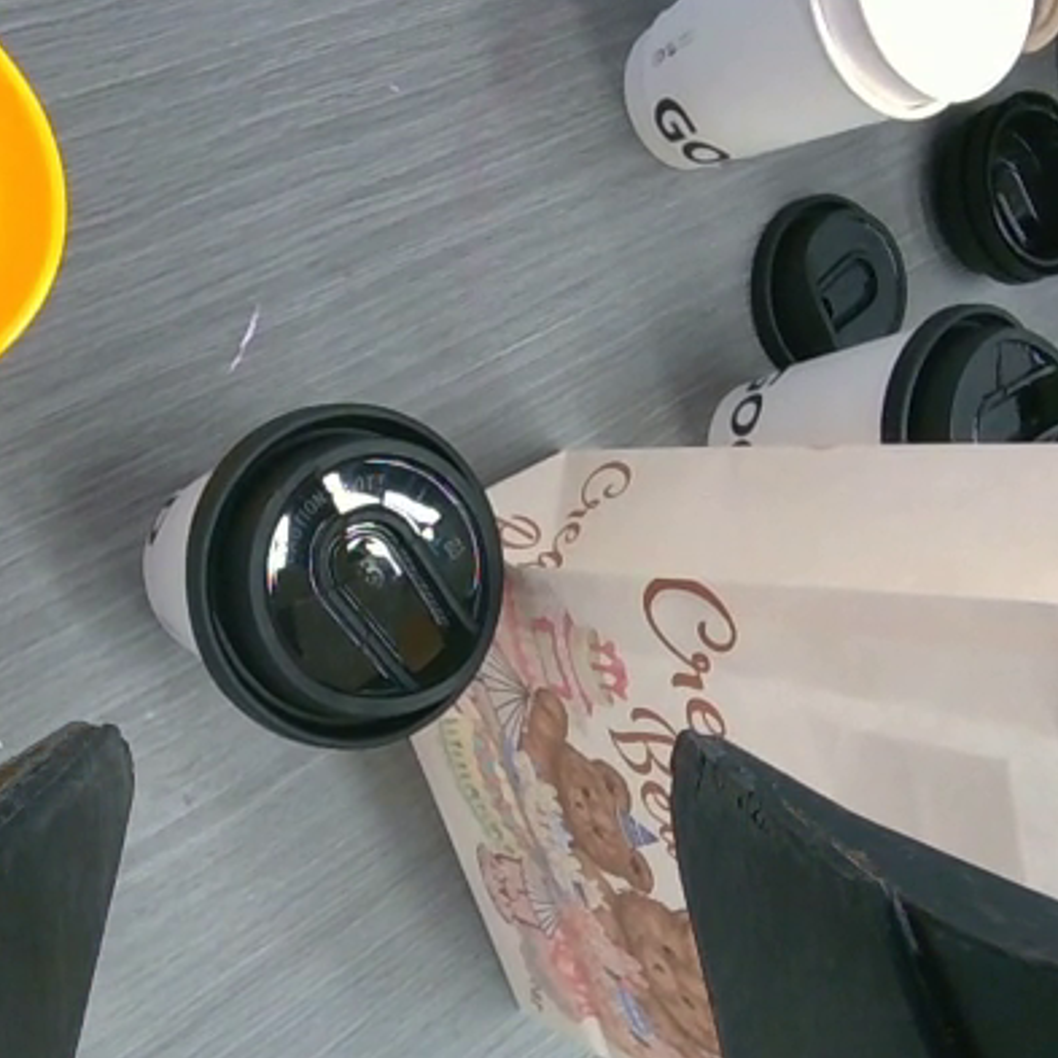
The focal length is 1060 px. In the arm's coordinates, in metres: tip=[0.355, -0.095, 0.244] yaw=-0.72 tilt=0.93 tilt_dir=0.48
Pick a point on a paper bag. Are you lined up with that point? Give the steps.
Paper bag: at (849, 642)
Going straight down, the gripper lands at: (98, 648)
Gap right in the image ≈ 0.099 m
Gap up in the image ≈ 0.012 m
Image right, in the arm's axes = (cos(yaw), sin(yaw)) = (cos(-0.72), sin(-0.72)) = (0.752, -0.659)
Image up, in the arm's axes = (-sin(yaw), cos(yaw)) = (0.659, 0.752)
Move = gap right · image right + gap up · image up = 0.099 · (0.752, -0.659) + 0.012 · (0.659, 0.752) = (0.082, -0.056) m
Target = tip + move = (0.355, -0.095) + (0.082, -0.056) = (0.437, -0.151) m
Length of the move = √(0.082² + (-0.056)²) = 0.099 m
Lined up (within 0.02 m)? 0.099 ≥ 0.02, so no
